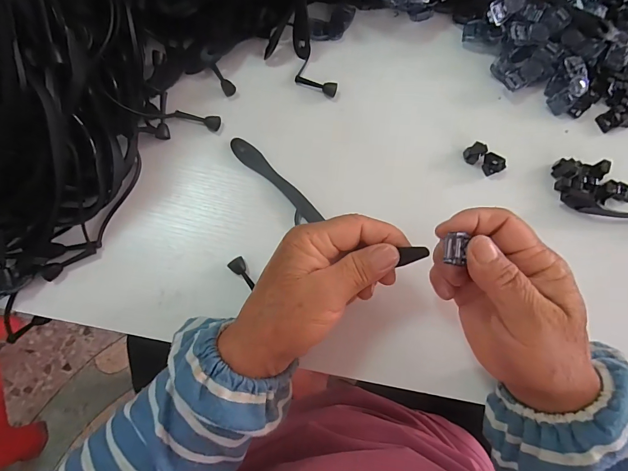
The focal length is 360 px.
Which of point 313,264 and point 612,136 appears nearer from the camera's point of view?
point 313,264

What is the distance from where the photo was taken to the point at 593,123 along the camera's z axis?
0.315m

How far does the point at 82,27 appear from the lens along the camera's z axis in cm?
22.9

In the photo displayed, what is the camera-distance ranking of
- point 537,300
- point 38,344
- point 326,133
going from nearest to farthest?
point 537,300, point 326,133, point 38,344

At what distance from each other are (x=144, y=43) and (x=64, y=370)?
95.5 centimetres

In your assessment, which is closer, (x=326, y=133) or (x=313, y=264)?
(x=313, y=264)

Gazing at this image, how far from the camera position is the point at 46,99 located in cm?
21.7

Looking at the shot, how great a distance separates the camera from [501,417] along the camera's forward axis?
9.07 inches

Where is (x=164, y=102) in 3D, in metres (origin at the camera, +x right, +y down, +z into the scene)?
(-0.121, -0.108, 0.294)

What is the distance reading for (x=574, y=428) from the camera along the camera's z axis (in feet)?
0.625

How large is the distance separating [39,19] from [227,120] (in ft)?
0.433

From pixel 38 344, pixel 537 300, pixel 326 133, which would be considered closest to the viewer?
pixel 537 300

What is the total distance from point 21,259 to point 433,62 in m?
0.367

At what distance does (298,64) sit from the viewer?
32.2 cm

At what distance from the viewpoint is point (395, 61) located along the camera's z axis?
32.9 centimetres

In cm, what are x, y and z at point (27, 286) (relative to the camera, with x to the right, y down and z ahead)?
(-20.6, 3.7, 26.0)

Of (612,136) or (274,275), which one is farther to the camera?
(612,136)

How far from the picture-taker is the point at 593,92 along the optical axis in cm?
32.0

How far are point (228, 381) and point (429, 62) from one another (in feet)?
1.015

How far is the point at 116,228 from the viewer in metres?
0.278

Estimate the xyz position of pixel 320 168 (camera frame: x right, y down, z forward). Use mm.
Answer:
(6, -55, 293)

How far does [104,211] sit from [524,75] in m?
0.361
